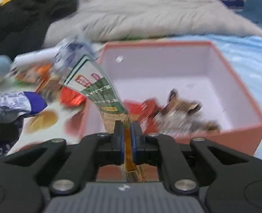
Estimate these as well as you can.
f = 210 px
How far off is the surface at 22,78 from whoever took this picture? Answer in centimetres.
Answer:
Approximately 58.7 centimetres
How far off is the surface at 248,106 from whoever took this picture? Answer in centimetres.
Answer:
Approximately 34.9 centimetres
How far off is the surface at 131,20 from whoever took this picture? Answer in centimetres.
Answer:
Approximately 81.8 centimetres
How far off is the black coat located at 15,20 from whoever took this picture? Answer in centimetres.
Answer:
Approximately 71.2 centimetres
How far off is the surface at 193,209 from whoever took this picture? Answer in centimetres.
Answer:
Approximately 5.0 centimetres
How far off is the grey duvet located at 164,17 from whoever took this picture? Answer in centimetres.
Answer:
Approximately 82.4 centimetres
